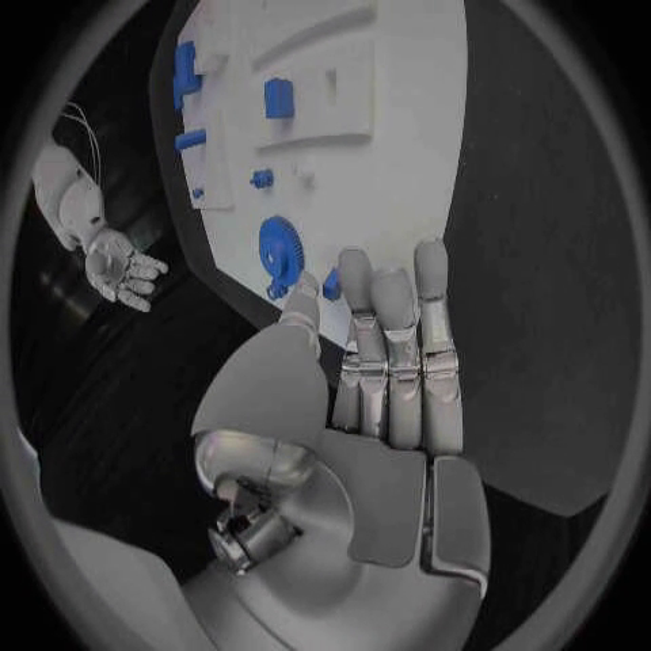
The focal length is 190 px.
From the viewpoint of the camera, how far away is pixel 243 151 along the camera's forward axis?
0.146m

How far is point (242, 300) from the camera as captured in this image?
0.347m

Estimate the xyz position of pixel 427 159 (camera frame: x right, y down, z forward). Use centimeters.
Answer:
(5.8, -7.8, 8.0)

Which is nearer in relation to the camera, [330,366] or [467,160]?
[467,160]

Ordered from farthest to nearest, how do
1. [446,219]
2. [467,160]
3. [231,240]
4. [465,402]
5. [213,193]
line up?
[231,240], [213,193], [465,402], [446,219], [467,160]

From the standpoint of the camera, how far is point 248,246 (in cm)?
22.6

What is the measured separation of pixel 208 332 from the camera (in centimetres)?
74.6

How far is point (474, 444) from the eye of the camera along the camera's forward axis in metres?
0.164

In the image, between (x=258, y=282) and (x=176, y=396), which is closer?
(x=258, y=282)

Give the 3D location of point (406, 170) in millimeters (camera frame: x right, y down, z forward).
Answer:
(47, -76, 91)

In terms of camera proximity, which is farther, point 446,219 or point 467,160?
point 446,219

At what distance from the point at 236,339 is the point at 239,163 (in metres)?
0.679

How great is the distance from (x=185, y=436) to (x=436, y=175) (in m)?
0.756

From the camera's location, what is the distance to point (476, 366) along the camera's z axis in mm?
127

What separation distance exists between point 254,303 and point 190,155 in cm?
22.9

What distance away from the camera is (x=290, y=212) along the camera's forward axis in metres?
0.156

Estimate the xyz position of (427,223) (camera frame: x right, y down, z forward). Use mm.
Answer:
(63, -53, 100)

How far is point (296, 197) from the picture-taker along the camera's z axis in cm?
14.5

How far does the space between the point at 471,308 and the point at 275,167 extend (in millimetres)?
188

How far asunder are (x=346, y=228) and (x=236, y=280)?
249 millimetres

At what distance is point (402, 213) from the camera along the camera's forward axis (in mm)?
106

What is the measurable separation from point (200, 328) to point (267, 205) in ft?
2.690

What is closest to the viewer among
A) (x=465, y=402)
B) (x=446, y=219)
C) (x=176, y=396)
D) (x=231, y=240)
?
(x=446, y=219)
